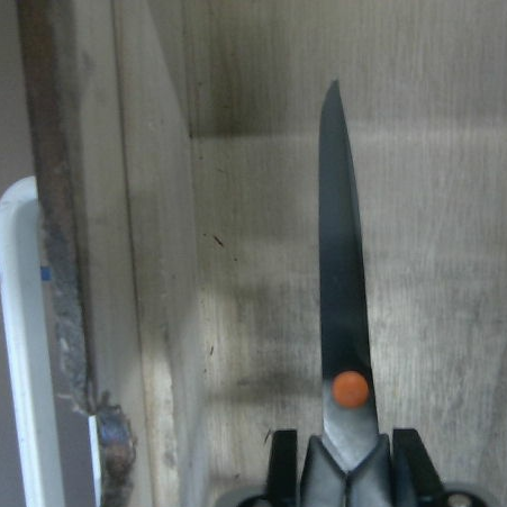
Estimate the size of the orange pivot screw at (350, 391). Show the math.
Physical span ≈ 1.1 cm
Endpoints: (350, 371), (350, 408)
Span in pixels = 408 − 371 = 37 px
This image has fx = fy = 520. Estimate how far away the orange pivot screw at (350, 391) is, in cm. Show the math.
Distance from the camera = focal length × physical span / span in pixels = 520 × 1.1 / 37 = 15.5 cm
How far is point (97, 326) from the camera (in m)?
0.144
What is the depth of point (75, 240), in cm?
13.5
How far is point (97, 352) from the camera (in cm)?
14.4
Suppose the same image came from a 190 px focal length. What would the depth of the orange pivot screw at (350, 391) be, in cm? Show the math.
Distance from the camera = focal length × physical span / span in pixels = 190 × 1.1 / 37 = 5.6 cm
